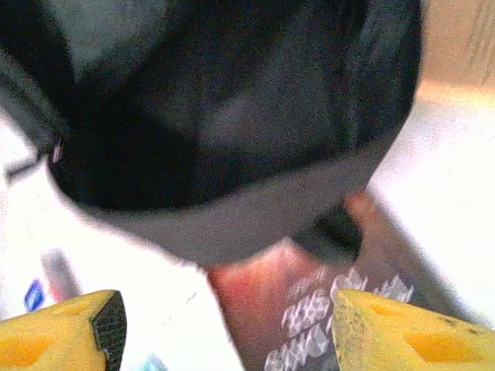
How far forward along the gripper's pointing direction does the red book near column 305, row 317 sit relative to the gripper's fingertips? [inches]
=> 5.1 inches.
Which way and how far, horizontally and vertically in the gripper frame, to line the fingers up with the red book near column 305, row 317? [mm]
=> 56 millimeters right; 145 millimeters down.
